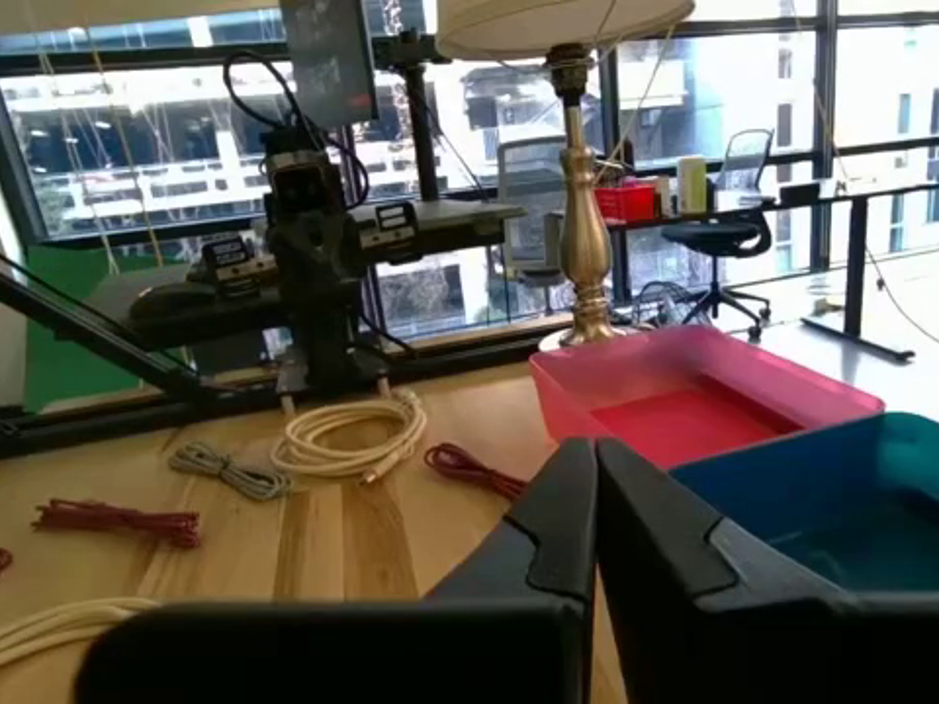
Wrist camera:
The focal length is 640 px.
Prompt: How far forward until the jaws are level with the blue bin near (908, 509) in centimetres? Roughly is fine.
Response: 25

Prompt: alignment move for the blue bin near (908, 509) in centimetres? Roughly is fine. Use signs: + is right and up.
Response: (22, -18)

